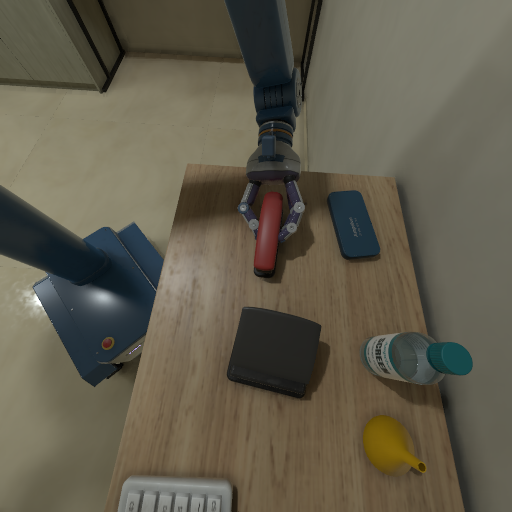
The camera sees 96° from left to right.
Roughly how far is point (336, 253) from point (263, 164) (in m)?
0.203

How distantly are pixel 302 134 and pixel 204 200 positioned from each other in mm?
1581

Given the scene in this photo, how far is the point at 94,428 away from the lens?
39.95 inches

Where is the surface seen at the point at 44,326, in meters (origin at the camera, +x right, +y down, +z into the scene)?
(-1.081, 0.360, 1.175)

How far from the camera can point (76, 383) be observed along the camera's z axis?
3.543 feet

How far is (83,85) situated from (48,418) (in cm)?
230.1

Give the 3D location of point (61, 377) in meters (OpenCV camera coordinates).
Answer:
(-0.921, 0.575, 1.088)

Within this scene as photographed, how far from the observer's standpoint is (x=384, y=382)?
0.342 metres

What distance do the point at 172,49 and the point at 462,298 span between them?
2.797 m

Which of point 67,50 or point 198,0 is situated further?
point 198,0

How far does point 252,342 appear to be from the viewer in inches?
11.88

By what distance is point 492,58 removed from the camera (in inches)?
12.07

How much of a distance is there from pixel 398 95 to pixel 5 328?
6.139 ft

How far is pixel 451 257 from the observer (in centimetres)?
34.9

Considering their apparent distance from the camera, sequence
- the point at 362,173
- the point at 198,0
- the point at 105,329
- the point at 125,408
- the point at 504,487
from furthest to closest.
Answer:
1. the point at 198,0
2. the point at 125,408
3. the point at 105,329
4. the point at 362,173
5. the point at 504,487

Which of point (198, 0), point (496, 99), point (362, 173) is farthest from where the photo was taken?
point (198, 0)

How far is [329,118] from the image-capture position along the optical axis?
1091 mm

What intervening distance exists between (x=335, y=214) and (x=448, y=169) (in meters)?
0.181

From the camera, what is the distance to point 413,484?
297 mm

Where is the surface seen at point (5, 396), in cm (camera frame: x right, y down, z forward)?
(-114.9, 64.5, 105.4)

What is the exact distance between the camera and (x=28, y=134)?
5.527 ft

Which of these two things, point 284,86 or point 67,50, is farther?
point 67,50

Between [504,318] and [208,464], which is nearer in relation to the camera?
[504,318]
